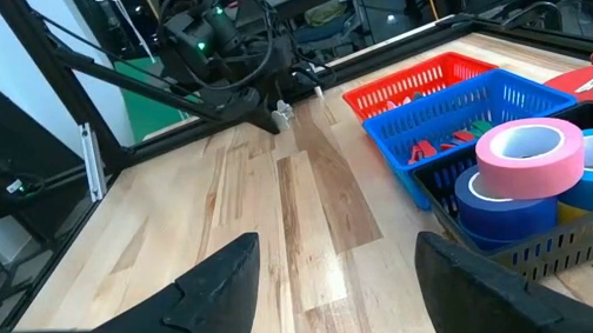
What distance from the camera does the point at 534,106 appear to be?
0.34 metres

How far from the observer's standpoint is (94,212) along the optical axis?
632 millimetres

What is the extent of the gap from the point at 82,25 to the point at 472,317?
3.85 metres

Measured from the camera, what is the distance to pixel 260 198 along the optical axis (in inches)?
18.35

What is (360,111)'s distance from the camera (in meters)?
0.50

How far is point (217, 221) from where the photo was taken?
457 mm

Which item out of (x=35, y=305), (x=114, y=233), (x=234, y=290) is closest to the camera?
(x=234, y=290)

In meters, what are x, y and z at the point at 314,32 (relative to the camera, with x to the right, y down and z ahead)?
(0.163, -1.167, 3.348)

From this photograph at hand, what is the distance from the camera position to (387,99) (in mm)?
504

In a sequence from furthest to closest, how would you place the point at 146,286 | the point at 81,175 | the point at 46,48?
the point at 81,175 > the point at 46,48 > the point at 146,286

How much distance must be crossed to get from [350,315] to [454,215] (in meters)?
0.12

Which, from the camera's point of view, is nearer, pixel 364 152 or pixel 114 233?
pixel 364 152

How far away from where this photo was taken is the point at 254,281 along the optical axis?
0.314 ft

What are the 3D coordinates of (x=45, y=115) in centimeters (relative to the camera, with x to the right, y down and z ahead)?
(-177.7, -35.6, 274.1)

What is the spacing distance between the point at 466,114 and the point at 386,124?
0.291 feet

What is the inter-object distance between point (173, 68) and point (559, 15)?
1.906ft

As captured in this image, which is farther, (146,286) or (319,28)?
(319,28)

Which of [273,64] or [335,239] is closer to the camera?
[335,239]

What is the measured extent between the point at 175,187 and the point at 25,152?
6.608 feet

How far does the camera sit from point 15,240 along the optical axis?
299.6 centimetres

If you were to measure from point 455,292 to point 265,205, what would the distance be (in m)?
0.38

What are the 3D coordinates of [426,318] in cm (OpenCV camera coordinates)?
(8.7, 10.1, 24.5)

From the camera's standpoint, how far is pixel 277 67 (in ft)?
1.86
